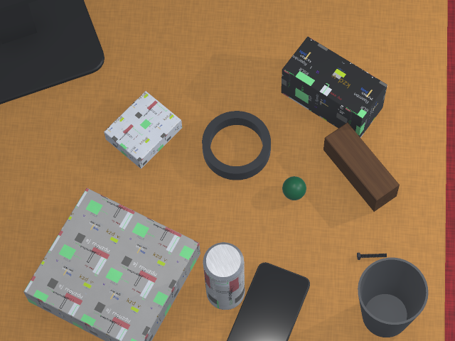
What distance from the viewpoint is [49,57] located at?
6.484ft

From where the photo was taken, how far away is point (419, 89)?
6.411 feet

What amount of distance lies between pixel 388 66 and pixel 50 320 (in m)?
0.62

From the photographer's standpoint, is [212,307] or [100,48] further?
[100,48]

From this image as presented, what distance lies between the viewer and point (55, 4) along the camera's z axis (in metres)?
2.01

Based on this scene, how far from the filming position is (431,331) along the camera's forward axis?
71.29 inches

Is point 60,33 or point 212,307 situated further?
point 60,33

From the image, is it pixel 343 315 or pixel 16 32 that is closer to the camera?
pixel 343 315

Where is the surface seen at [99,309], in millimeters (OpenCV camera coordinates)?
(-171, 186, 1783)

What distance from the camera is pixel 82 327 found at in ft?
5.93

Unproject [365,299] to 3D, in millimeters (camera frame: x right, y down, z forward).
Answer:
(186, 174, 1798)

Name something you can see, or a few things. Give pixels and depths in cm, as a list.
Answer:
- box (143,129): 190.7 cm

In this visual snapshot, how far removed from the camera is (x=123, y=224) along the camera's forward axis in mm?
1830

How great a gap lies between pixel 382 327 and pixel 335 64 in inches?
15.34

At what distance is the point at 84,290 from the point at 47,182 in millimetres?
196

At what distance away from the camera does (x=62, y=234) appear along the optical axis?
1.83 metres

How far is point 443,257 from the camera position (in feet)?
6.08

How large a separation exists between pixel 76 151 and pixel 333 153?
37.2 centimetres
